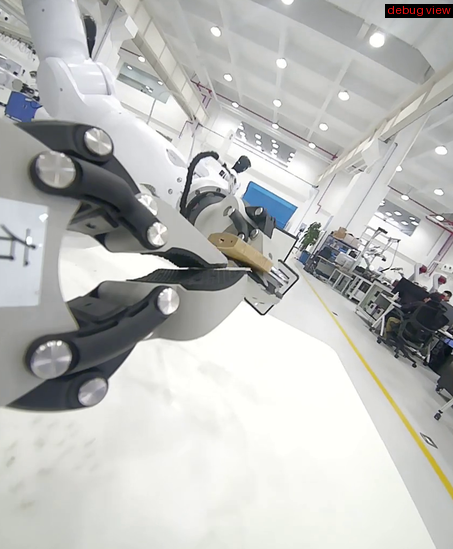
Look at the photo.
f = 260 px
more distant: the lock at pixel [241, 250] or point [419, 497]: point [419, 497]
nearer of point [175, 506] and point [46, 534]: point [46, 534]
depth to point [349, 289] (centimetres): 481
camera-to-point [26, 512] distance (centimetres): 14
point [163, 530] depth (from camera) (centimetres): 16
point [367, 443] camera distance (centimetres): 35
